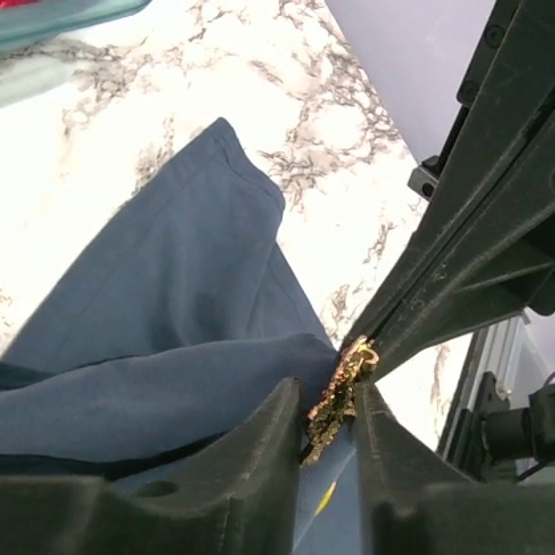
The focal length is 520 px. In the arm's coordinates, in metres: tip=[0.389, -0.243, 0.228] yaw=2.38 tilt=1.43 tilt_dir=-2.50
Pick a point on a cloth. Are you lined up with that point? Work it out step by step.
Cloth: pixel (182, 312)
Going straight down, the gripper lands at: (45, 480)
Gap right in the picture ≈ 0.053 m
Gap up in the picture ≈ 0.117 m
Picture right, in the arm's axes = (cos(yaw), sin(yaw)) = (cos(2.38), sin(2.38)) = (-0.724, 0.690)
Picture up, in the arm's axes = (-sin(yaw), cos(yaw)) = (-0.690, -0.724)
Move = gap right × picture right + gap up × picture up = 0.053 × (-0.724, 0.690) + 0.117 × (-0.690, -0.724) = (-0.119, -0.048) m
Target = tip + move = (0.389, -0.243) + (-0.119, -0.048) = (0.270, -0.291) m
Length of the move = √((-0.119)² + (-0.048)²) = 0.128 m
Lined up (within 0.02 m)? 0.128 ≥ 0.02, so no
